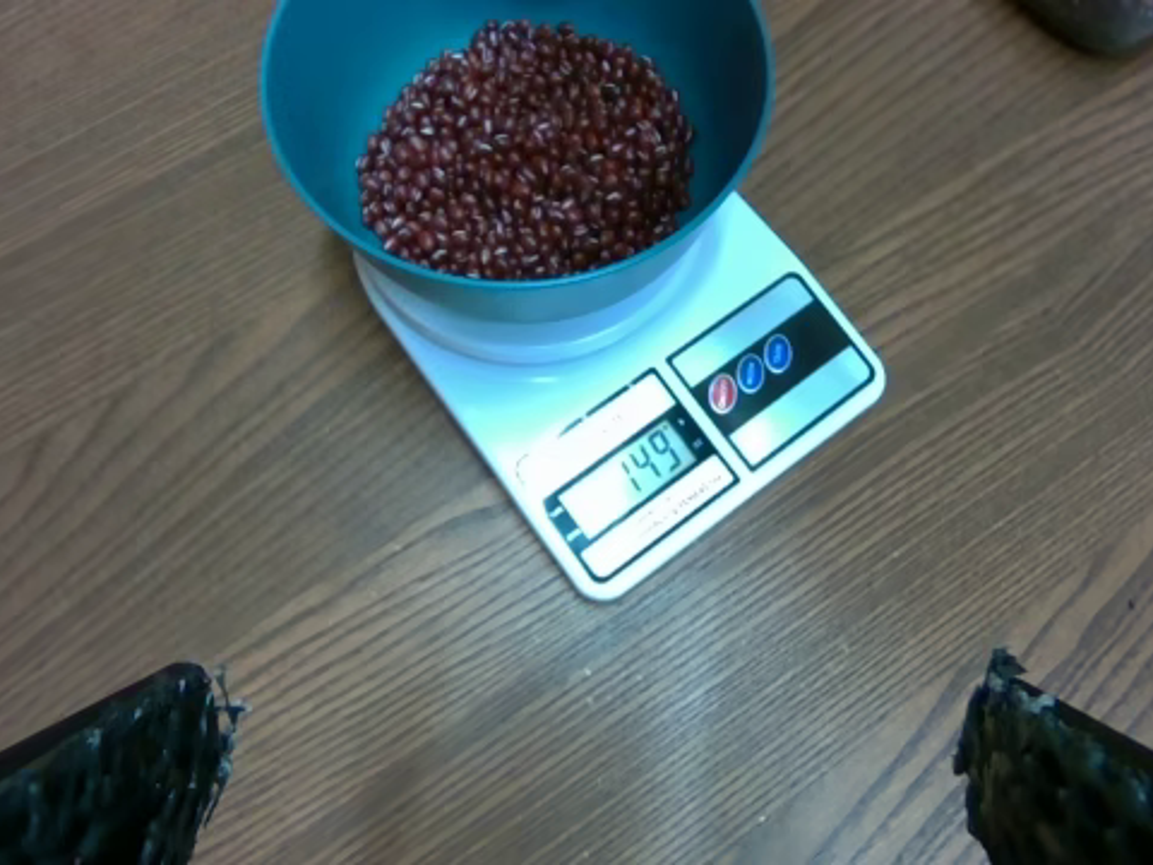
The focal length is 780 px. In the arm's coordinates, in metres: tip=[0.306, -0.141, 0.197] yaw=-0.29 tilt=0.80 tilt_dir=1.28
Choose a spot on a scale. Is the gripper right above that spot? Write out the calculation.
Scale: pixel (637, 409)
Spot straight below the gripper: (593, 713)
Gap right in the picture ~ 0.016 m
Gap up in the picture ~ 0.112 m
Picture right, in the arm's axes = (cos(yaw), sin(yaw)) = (cos(-0.29), sin(-0.29)) = (0.958, -0.286)
Picture up, in the arm's axes = (-sin(yaw), cos(yaw)) = (0.286, 0.958)
Move = gap right * picture right + gap up * picture up = 0.016 * (0.958, -0.286) + 0.112 * (0.286, 0.958) = (0.047, 0.103) m
New position = tip + move = (0.306, -0.141) + (0.047, 0.103) = (0.353, -0.038) m
Distance to move = sqrt(0.047**2 + 0.103**2) = 0.113 m
Lined up (within 0.02 m)? 0.113 >= 0.02, so no
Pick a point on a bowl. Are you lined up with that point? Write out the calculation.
Bowl: pixel (349, 49)
Spot straight below the gripper: (593, 713)
Gap right in the picture ~ -0.094 m
Gap up in the picture ~ 0.230 m
Picture right, in the arm's axes = (cos(yaw), sin(yaw)) = (cos(-0.29), sin(-0.29)) = (0.958, -0.286)
Picture up, in the arm's axes = (-sin(yaw), cos(yaw)) = (0.286, 0.958)
Move = gap right * picture right + gap up * picture up = -0.094 * (0.958, -0.286) + 0.230 * (0.286, 0.958) = (-0.024, 0.247) m
New position = tip + move = (0.306, -0.141) + (-0.024, 0.247) = (0.282, 0.106) m
Distance to move = sqrt((-0.024)**2 + 0.247**2) = 0.248 m
Lined up (within 0.02 m)? 0.248 >= 0.02, so no
